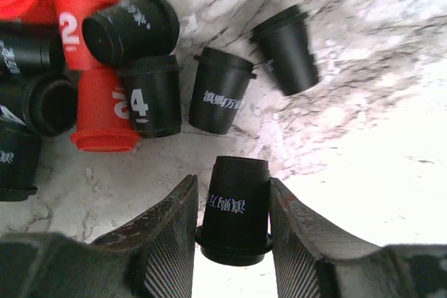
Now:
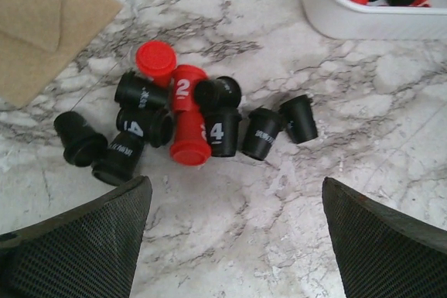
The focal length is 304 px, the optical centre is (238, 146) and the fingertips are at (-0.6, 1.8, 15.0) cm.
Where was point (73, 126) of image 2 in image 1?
out of view
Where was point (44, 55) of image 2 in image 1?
out of view
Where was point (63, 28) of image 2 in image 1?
out of view
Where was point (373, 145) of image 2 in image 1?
[421, 74]
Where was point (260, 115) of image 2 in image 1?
[206, 66]
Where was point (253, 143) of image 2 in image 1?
[204, 112]
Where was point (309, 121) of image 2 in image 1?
[302, 56]
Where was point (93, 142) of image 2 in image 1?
out of view
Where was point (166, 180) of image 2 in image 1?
[91, 174]
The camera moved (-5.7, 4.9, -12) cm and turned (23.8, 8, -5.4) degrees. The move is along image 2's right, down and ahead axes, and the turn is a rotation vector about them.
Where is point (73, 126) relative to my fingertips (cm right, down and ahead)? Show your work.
Same point in image 1: out of view, so can't triangulate
Depth by eye ≈ 24.8 cm
Right of the camera ≈ -13.6 cm
Down from the camera ≈ -1.7 cm
Offset = (right, down, depth) - fingertips = (-13.6, -1.7, 24.8) - (-0.6, 1.8, 15.0) = (-13.0, -3.5, 9.8) cm
If I closed now, would that point be between the fingertips? no
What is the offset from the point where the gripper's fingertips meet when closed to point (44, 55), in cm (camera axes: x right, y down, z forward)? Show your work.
Same point in image 1: out of view, so can't triangulate
Depth by eye ≈ 28.3 cm
Right of the camera ≈ -18.3 cm
Down from the camera ≈ -8.6 cm
Offset = (right, down, depth) - fingertips = (-18.3, -8.6, 28.3) - (-0.6, 1.8, 15.0) = (-17.7, -10.4, 13.3) cm
If I closed now, would that point be between the fingertips? no
